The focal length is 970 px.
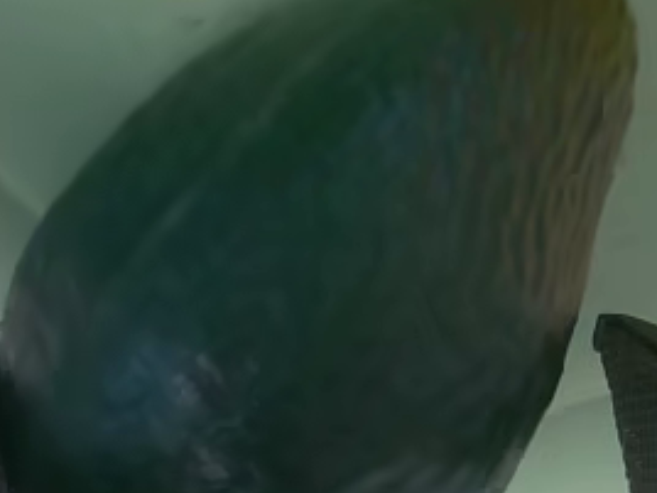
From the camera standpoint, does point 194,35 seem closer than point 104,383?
No

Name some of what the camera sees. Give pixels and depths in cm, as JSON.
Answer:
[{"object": "dark green oval toy avocado", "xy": [312, 293], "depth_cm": 9.3}]

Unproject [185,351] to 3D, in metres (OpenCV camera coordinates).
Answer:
(-0.014, 0.010, 0.090)

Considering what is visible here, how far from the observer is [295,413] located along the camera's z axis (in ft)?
0.304

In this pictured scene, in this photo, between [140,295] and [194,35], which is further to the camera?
[194,35]

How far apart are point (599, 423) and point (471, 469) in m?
0.056

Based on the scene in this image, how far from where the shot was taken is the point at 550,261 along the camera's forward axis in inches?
4.39

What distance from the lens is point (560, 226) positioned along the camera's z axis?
11.3cm

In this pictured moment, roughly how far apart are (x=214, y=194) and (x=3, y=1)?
51 mm

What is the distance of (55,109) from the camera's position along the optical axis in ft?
0.427

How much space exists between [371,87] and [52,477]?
52 mm

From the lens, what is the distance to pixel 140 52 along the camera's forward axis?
0.421 feet

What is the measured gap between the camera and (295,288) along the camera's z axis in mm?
93

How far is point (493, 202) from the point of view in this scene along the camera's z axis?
10.5 centimetres

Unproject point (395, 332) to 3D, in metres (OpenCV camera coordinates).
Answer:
(0.007, 0.009, 0.098)

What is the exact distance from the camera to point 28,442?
9.8 centimetres
